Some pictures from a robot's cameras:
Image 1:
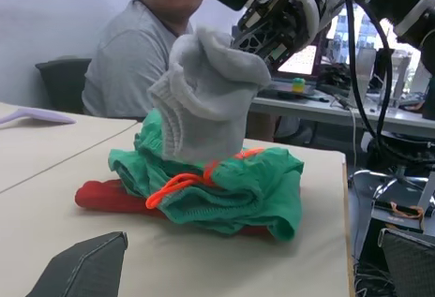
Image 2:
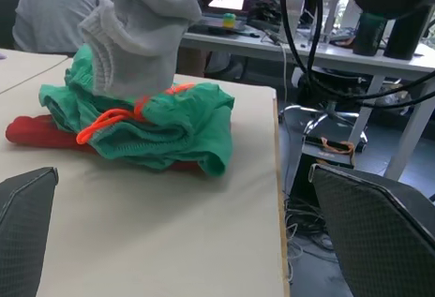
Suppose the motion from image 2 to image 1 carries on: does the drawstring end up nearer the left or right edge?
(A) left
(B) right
B
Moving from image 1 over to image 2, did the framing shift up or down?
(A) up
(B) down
B
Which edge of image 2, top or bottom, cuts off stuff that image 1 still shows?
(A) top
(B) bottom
A
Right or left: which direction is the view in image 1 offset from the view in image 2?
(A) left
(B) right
A
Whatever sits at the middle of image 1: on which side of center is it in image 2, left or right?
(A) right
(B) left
B
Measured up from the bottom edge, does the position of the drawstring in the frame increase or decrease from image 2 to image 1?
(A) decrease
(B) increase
A
